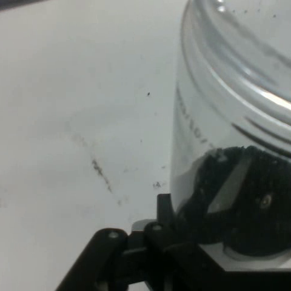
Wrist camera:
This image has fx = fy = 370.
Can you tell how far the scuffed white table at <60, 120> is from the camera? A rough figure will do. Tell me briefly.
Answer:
That's 385 mm.
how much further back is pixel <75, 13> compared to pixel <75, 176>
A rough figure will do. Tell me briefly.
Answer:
116 mm more distance.
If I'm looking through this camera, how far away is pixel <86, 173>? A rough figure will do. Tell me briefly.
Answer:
Depth: 348 mm.
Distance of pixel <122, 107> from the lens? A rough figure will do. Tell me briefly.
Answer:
382 mm or so.
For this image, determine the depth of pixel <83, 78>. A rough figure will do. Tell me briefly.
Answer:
Maybe 410 mm.
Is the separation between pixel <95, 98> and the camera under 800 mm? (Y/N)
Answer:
Y
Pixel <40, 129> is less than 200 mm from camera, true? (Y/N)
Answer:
N
